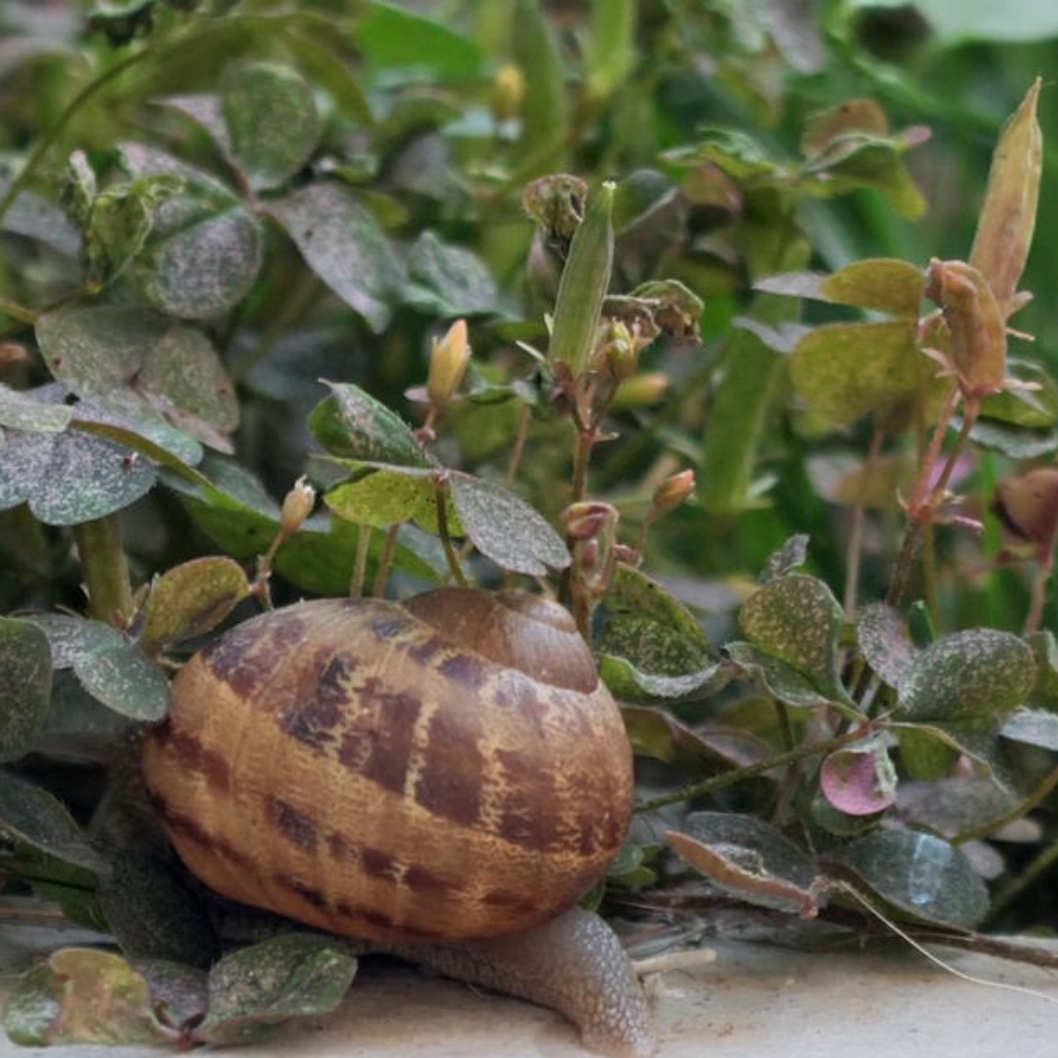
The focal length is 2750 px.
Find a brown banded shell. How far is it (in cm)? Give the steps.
Pixel: (395, 767)
Opposite edges: (144, 762), (627, 767)
Span in pixels = sqrt((627 - 144)^2 + (767 - 762)^2) = 483 px
Actual span: about 3.0 cm
Distance from the camera = focal length * actual span / span in pixels = 2750 * 3.0 / 483 = 17.1 cm
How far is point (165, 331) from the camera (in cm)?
19.5
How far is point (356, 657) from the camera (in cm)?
17.1
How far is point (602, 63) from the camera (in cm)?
24.1
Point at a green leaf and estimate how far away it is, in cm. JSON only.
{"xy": [48, 475], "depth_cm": 17.6}
